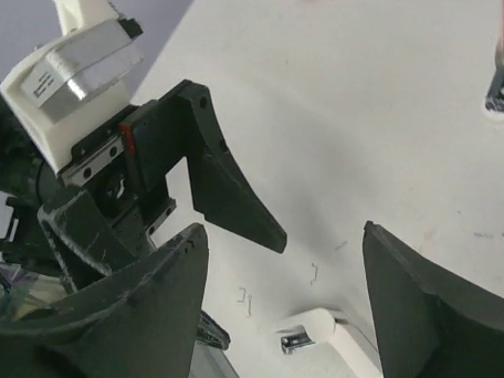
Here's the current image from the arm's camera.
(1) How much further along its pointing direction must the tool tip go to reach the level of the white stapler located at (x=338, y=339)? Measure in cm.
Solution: About 3.3 centimetres along the axis.
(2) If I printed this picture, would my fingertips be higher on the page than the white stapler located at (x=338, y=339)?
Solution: Yes.
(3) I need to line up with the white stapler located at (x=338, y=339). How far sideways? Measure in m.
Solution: 0.038 metres to the right, roughly.
